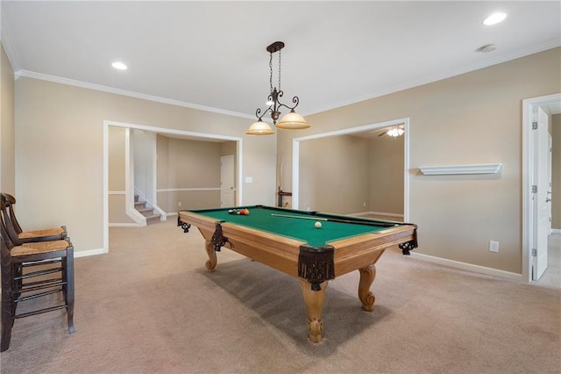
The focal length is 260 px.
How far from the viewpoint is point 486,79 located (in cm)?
306

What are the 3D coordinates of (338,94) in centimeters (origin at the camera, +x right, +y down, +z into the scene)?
(97, -153, 423)

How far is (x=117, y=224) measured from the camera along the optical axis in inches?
250

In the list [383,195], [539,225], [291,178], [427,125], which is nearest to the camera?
[539,225]

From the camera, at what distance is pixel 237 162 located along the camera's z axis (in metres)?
5.50

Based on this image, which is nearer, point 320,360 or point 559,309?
point 320,360

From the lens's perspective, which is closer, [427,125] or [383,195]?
[427,125]

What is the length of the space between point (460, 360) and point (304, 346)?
968 millimetres

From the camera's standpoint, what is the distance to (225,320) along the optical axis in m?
2.04

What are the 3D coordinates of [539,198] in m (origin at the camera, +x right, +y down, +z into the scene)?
(2.94, 0.13, 2.90)

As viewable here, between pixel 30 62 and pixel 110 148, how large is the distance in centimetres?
360

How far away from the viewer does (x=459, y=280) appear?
2871 mm

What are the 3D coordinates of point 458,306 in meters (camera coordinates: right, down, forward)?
(1.58, 1.06, 2.27)

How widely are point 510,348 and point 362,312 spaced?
0.96m

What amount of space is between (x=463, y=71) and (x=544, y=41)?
721mm

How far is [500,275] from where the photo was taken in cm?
297

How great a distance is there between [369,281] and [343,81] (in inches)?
109

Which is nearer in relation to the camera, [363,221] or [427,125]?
[363,221]

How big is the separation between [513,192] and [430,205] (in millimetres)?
871

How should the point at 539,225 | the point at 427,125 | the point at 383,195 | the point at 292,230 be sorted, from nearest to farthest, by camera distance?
the point at 292,230 < the point at 539,225 < the point at 427,125 < the point at 383,195

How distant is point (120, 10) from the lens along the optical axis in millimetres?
2115

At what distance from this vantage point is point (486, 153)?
307 centimetres

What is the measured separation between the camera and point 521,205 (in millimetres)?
2852
